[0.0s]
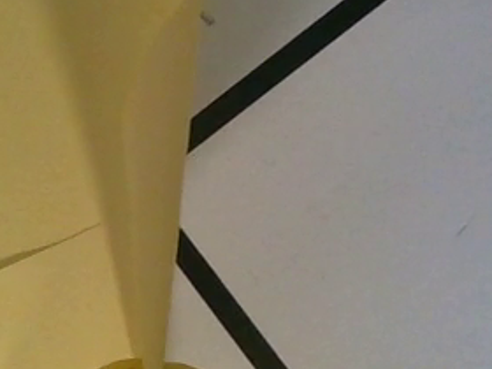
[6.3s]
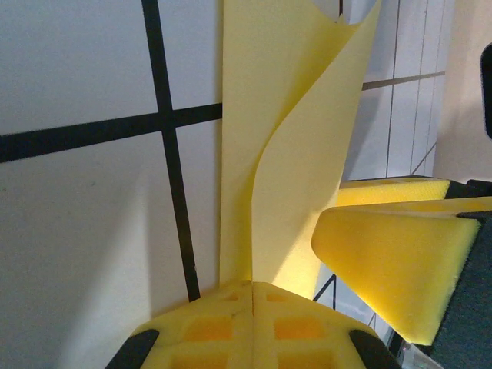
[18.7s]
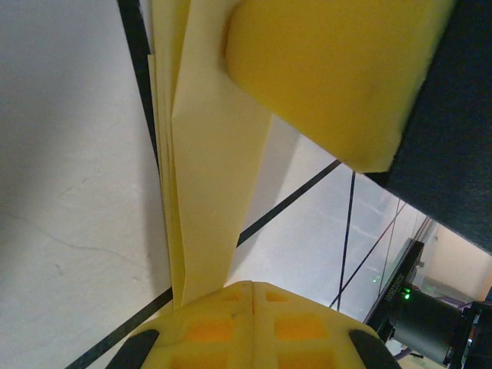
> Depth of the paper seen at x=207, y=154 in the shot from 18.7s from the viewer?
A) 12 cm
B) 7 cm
B
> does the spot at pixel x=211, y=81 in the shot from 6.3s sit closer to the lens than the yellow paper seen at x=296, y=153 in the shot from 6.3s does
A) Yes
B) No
A
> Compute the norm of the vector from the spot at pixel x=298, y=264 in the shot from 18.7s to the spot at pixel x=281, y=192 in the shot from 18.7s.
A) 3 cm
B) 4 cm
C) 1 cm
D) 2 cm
B
